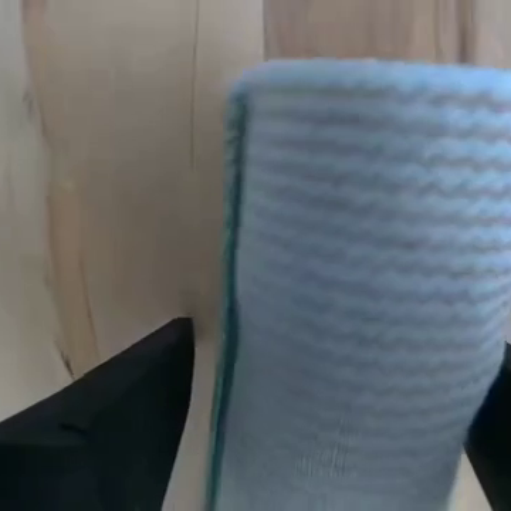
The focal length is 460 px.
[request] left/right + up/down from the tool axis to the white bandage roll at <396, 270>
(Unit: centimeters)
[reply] right: 0.6 / up: 3.1
